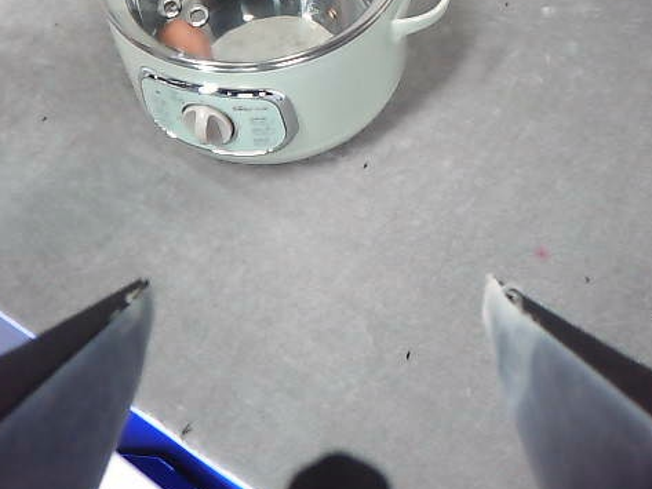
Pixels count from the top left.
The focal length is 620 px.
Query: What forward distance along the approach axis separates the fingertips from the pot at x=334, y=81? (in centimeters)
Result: 33.9
